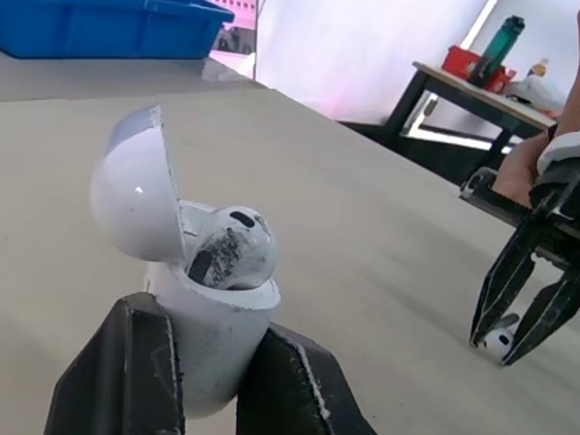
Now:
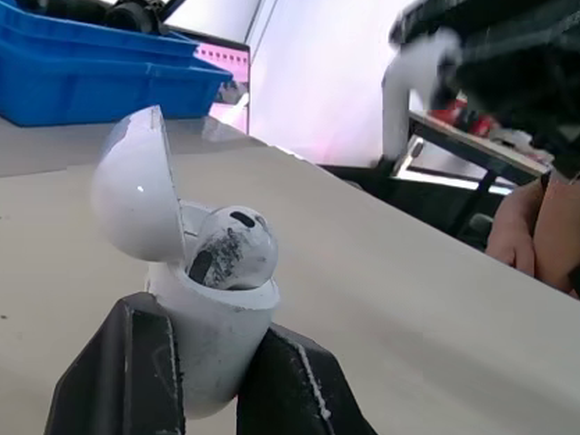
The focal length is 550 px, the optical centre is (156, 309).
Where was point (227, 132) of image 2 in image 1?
[229, 75]
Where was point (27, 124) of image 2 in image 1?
[22, 56]
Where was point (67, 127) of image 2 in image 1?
[63, 60]
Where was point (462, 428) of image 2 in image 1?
[432, 348]
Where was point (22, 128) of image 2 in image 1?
[17, 60]
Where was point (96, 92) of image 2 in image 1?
[93, 25]
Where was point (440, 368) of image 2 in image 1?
[417, 296]
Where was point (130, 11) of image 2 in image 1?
out of view
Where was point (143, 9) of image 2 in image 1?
out of view
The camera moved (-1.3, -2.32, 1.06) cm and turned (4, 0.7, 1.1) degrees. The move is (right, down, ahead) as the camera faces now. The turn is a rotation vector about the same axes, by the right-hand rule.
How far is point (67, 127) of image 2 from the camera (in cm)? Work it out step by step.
Match in image 1: (63, 60)
Lens distortion: small
Corrected for the turn = (63, 60) rotated by (-4, -0.7, -1.1) degrees = (55, 106)
Disparity in y = 106 − 127 = -21 px
Pixels from centre = 106 − 309 = -203 px
Depth = (focal length × move down − pixels from centre × move ahead) / disparity = (550 × (-2.32) − (-203) × 1.06) / (-21) = (-1276 − (-215.18)) / (-21) = -1060.82 / (-21) = 50.5 cm
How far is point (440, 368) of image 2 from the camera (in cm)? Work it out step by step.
Match in image 1: (417, 296)
Lens distortion: small
Corrected for the turn = (417, 296) rotated by (-4, -0.7, -1.1) degrees = (409, 329)
Disparity in y = 329 − 368 = -39 px
Pixels from centre = 329 − 309 = 20 px
Depth = (focal length × move down − pixels from centre × move ahead) / disparity = (550 × (-2.32) − 20 × 1.06) / (-39) = (-1276 − 21.2) / (-39) = -1297.2 / (-39) = 33.3 cm
